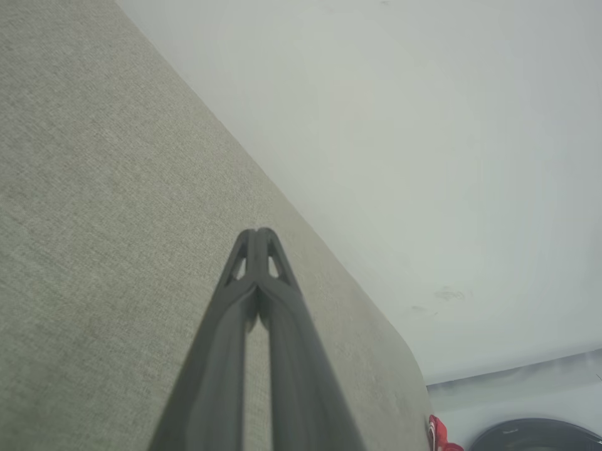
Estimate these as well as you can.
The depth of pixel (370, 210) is 28 inches.
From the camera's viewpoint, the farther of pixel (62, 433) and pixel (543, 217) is pixel (543, 217).
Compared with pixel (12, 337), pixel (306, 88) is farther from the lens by 16 inches.
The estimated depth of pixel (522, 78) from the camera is 21 inches.
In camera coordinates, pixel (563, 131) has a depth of 23 inches.
